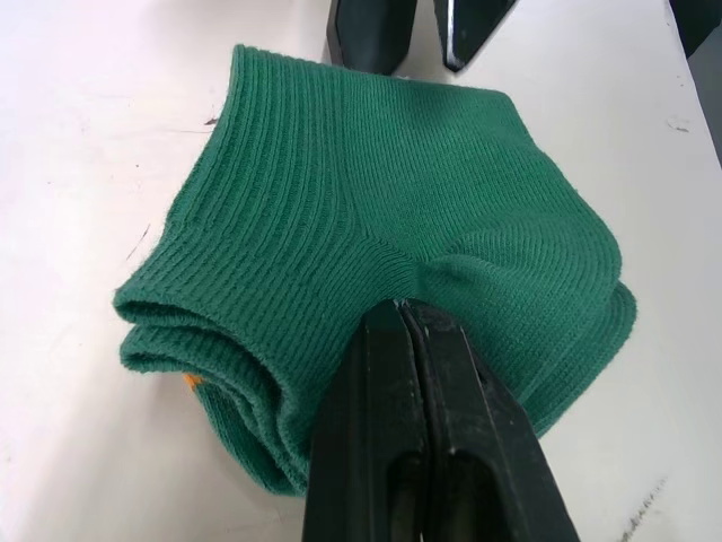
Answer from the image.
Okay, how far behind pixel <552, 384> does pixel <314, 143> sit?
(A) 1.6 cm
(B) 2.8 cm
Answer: B
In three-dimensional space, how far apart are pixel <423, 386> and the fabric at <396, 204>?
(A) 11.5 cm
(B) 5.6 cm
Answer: B
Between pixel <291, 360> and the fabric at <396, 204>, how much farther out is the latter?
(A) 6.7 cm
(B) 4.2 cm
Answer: B
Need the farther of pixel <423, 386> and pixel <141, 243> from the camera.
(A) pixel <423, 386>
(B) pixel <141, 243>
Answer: B
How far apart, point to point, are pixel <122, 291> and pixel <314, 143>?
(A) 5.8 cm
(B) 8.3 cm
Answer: A
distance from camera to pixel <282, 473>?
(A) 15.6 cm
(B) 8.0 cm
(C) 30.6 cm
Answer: B
